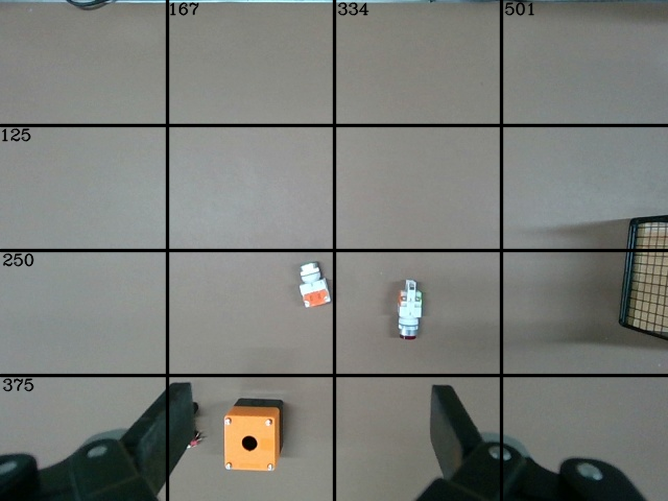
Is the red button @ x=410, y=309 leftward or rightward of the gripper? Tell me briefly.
Looks like right.
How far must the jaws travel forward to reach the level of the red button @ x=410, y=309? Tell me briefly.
It's 394 millimeters.
